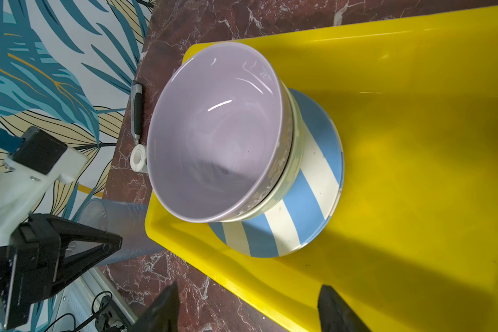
A person stands in front of the camera, facing it. Which of their hands, right or left, is farther from the yellow plastic bin near (434, 248)?
right
When the gripper slides sideways to push the white tape roll, which side of the gripper trails, left or right, from the camera's view?
right
